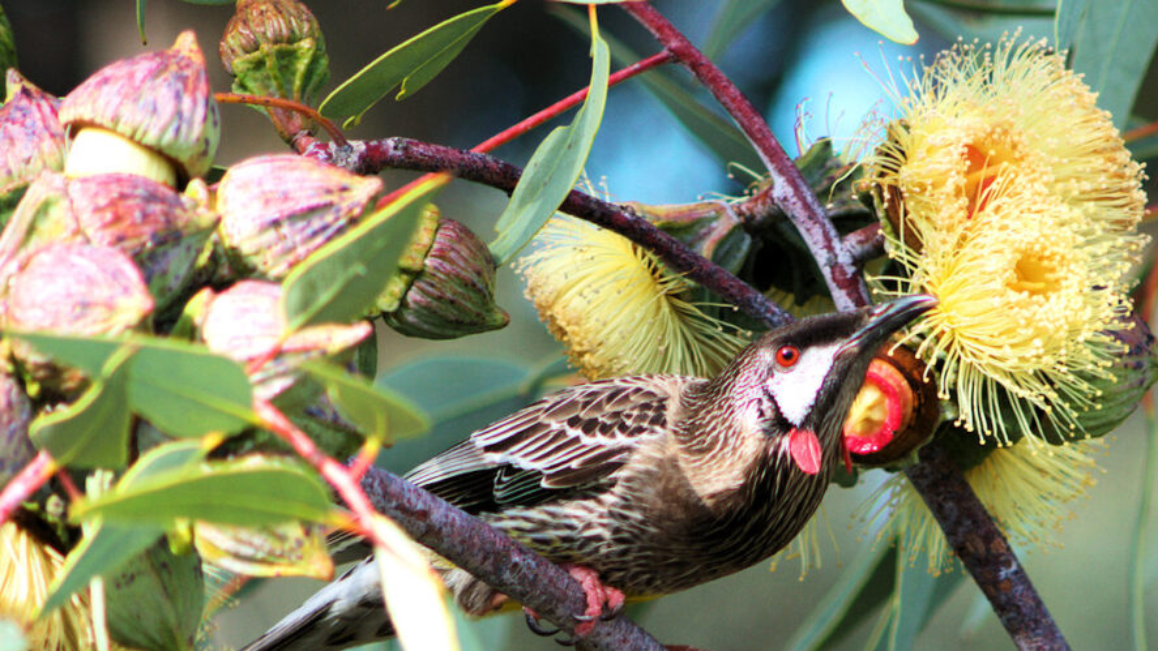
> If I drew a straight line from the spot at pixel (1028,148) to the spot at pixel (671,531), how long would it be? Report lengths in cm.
20.9
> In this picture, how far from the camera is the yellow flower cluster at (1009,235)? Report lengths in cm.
69.4
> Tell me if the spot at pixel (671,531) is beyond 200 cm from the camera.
No.
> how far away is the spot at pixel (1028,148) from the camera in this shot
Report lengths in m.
0.717
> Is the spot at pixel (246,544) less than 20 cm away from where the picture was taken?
No.
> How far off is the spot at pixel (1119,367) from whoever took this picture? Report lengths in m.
0.723
